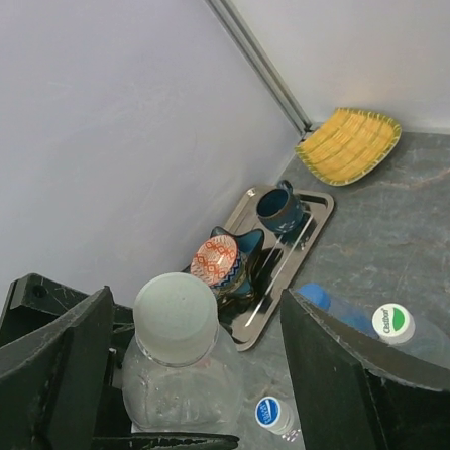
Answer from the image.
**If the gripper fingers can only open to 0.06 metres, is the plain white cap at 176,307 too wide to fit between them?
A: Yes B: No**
B

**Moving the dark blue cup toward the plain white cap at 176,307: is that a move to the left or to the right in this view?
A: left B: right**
A

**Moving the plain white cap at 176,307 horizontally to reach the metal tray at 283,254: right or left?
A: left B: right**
B

